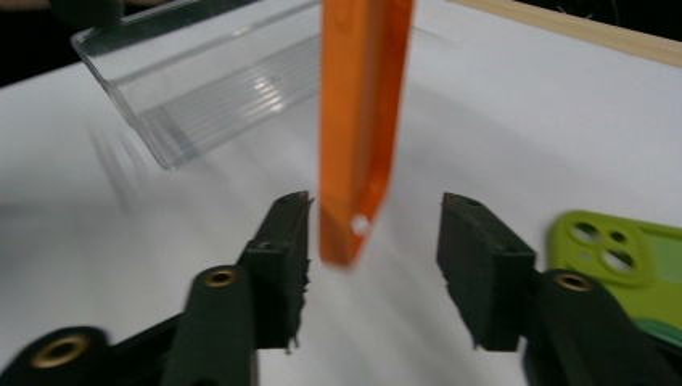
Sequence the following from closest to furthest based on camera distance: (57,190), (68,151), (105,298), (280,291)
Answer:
(280,291) < (105,298) < (57,190) < (68,151)

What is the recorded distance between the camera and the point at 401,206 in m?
0.213

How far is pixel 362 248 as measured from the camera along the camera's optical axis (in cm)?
19.6

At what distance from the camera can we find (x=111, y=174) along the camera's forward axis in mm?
264

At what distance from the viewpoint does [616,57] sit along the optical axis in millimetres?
296

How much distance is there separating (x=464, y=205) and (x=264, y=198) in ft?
0.526

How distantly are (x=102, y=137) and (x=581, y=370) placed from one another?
353 mm

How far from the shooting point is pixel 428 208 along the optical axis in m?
0.210

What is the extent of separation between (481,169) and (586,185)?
0.196 feet

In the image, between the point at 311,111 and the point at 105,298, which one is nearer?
the point at 105,298

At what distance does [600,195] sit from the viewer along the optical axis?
20.3 centimetres

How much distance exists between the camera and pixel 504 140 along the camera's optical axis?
24.2 centimetres

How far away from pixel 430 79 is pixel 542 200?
148mm

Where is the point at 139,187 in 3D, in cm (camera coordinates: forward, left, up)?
(25.1, 14.5, 0.4)

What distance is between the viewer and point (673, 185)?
20.2 cm

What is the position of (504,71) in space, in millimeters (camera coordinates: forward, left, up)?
(299, -141, 104)

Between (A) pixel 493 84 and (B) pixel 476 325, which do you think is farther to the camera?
(A) pixel 493 84
